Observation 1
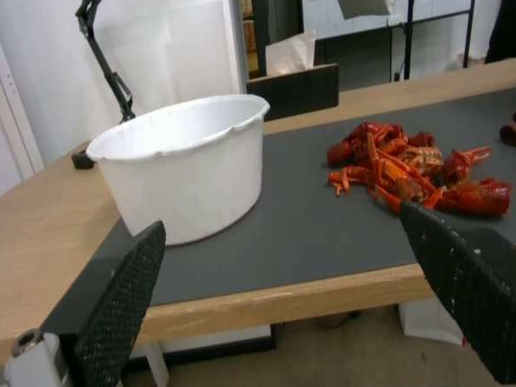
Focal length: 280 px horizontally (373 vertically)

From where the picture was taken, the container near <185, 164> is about 30.7 centimeters away.
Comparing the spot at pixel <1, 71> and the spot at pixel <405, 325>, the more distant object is the spot at pixel <405, 325>.
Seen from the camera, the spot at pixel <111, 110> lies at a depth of 89.0 centimeters.
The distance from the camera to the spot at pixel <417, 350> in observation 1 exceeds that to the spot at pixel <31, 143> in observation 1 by 24.5 centimeters.
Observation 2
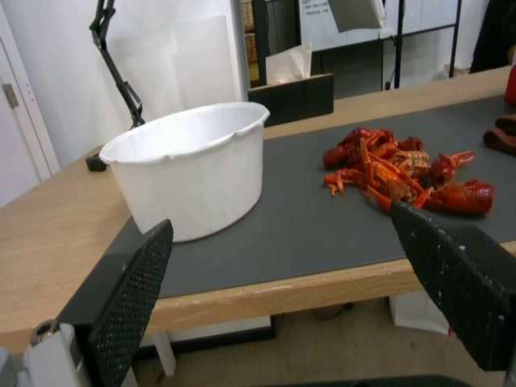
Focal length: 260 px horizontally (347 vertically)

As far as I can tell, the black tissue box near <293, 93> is 74.8 centimeters from the camera.
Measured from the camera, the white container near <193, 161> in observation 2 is 31.0 centimeters away.
